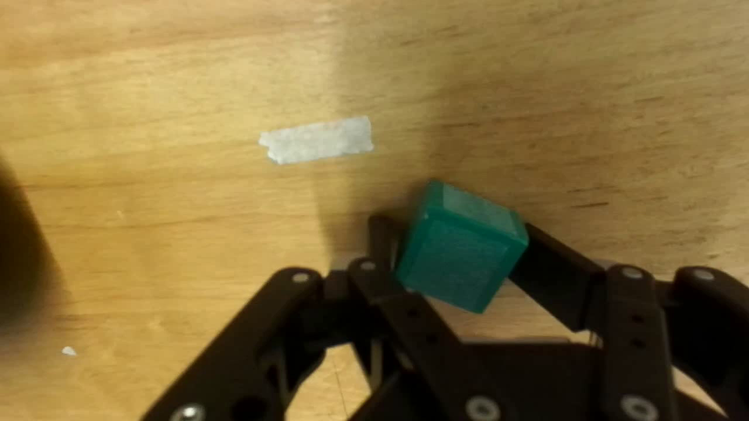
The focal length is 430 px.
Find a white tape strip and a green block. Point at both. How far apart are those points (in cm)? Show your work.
White tape strip: pixel (317, 140), depth ~ 15.3 cm
Green block: pixel (459, 252), depth ~ 13.4 cm
Offset across the image ~ 6.0 cm
Depth offset = 15.3 - 13.4 = 1.9 cm
Straight-line distance = sqrt(offset across the image**2 + depth offset**2) = sqrt(6.0**2 + 1.9**2) = 6.3 cm
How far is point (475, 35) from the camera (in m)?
0.131
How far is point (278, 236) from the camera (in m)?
0.173
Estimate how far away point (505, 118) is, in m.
0.140
